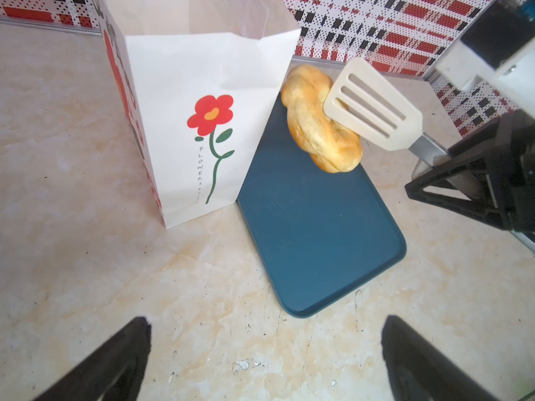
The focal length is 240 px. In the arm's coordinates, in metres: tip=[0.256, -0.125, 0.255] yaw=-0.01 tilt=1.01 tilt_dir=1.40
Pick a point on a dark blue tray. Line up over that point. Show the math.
Dark blue tray: at (319, 242)
Going straight down, the gripper lands at: (213, 339)
Error right in the image ~ 0.158 m
Error up in the image ~ 0.131 m
Image right, in the arm's axes = (cos(yaw), sin(yaw)) = (cos(-0.01), sin(-0.01)) = (1.000, -0.010)
Image up, in the arm's axes = (-sin(yaw), cos(yaw)) = (0.010, 1.000)
Move = error right * image right + error up * image up = 0.158 * (1.000, -0.010) + 0.131 * (0.010, 1.000) = (0.159, 0.129) m
New position = tip + move = (0.256, -0.125) + (0.159, 0.129) = (0.415, 0.004) m
Distance to move = sqrt(0.159**2 + 0.129**2) = 0.205 m
Lined up to begin with (within 0.02 m)? 0.205 >= 0.02, so no
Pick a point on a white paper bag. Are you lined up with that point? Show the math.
White paper bag: at (201, 131)
Going straight down, the gripper lands at: (213, 339)
Error right in the image ~ -0.039 m
Error up in the image ~ 0.141 m
Image right, in the arm's axes = (cos(yaw), sin(yaw)) = (cos(-0.01), sin(-0.01)) = (1.000, -0.010)
Image up, in the arm's axes = (-sin(yaw), cos(yaw)) = (0.010, 1.000)
Move = error right * image right + error up * image up = -0.039 * (1.000, -0.010) + 0.141 * (0.010, 1.000) = (-0.038, 0.141) m
New position = tip + move = (0.256, -0.125) + (-0.038, 0.141) = (0.218, 0.016) m
Distance to move = sqrt((-0.038)**2 + 0.141**2) = 0.146 m
Lined up (within 0.02 m)? 0.146 >= 0.02, so no
